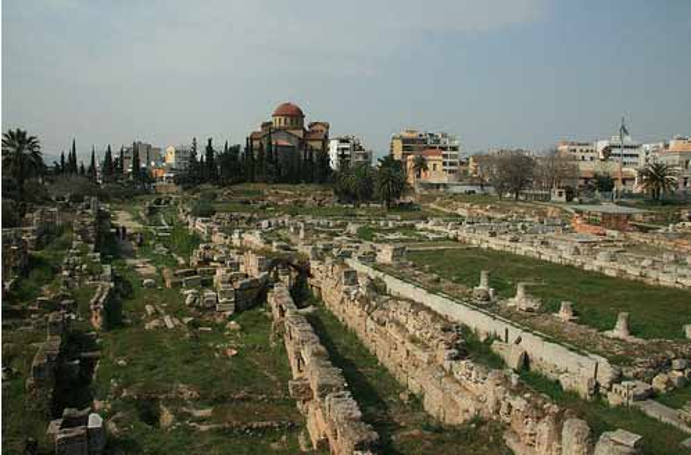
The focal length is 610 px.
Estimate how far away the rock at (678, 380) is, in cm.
1078.9
